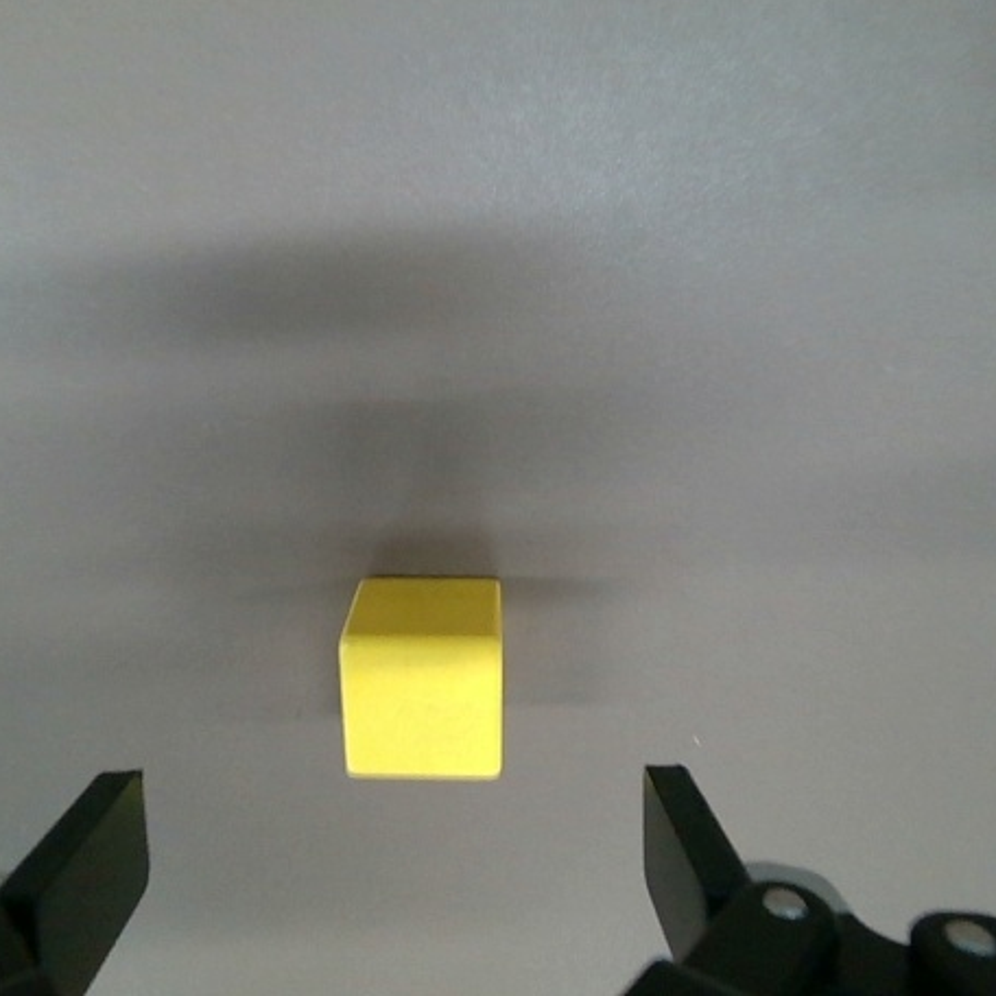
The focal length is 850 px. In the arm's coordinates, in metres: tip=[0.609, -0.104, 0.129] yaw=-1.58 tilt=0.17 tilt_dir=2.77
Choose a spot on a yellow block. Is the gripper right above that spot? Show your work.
Yellow block: pixel (424, 636)
Going straight down, the gripper lands at: (439, 537)
Offset right in the picture ≈ -0.003 m
Offset up in the picture ≈ -0.016 m
Picture right, in the arm's axes = (cos(yaw), sin(yaw)) = (cos(-1.58), sin(-1.58)) = (-0.009, -1.000)
Picture up, in the arm's axes = (-sin(yaw), cos(yaw)) = (1.000, -0.009)
Move = offset right × picture right + offset up × picture up = -0.003 × (-0.009, -1.000) + (-0.016) × (1.000, -0.009) = (-0.016, 0.003) m
Target = tip + move = (0.609, -0.104) + (-0.016, 0.003) = (0.593, -0.101) m
Length of the move = √((-0.016)² + 0.003²) = 0.016 m
Lined up (within 0.02 m)? 0.016 < 0.02, so yes
